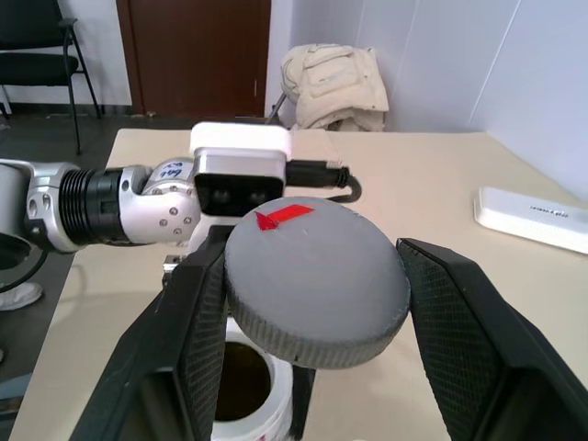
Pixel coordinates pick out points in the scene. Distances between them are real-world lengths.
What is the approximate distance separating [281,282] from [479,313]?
0.044m

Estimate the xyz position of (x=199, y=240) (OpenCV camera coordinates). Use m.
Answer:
(-0.050, 0.012, 0.203)

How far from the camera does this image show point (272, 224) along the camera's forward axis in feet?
0.346

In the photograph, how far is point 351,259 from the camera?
0.325 feet

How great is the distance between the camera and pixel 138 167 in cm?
25.7

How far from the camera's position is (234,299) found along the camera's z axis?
0.285 ft

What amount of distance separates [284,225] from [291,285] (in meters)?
0.022

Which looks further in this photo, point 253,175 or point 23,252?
point 23,252

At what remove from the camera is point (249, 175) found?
166 millimetres

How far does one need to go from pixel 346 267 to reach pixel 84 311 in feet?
1.160

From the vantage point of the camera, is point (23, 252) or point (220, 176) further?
point (23, 252)

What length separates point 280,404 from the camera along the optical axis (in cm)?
17.4

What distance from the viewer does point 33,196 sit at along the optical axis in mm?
251

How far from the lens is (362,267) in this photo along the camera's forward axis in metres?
0.097

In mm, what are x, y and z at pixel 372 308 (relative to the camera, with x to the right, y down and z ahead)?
(20, 22, 87)

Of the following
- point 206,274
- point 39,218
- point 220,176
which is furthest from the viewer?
point 39,218

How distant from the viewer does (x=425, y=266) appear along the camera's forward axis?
0.087m

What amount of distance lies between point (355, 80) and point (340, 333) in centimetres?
120.9

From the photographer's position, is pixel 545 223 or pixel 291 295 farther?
pixel 545 223

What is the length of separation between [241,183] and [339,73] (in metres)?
1.127

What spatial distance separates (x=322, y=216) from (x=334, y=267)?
2.2cm

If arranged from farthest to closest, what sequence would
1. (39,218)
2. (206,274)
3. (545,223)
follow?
1. (545,223)
2. (39,218)
3. (206,274)

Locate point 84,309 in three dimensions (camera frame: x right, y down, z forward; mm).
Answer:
(-207, 92, 364)
